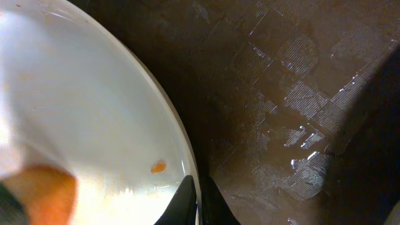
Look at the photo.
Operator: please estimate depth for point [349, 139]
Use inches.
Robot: 3.0
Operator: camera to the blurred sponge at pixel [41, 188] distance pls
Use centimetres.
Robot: 12.2
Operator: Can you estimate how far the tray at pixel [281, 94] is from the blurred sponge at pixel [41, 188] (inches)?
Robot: 5.7
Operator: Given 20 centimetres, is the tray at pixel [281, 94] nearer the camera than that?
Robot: yes
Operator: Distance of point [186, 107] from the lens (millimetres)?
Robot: 93
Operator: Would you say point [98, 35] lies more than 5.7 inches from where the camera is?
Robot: no
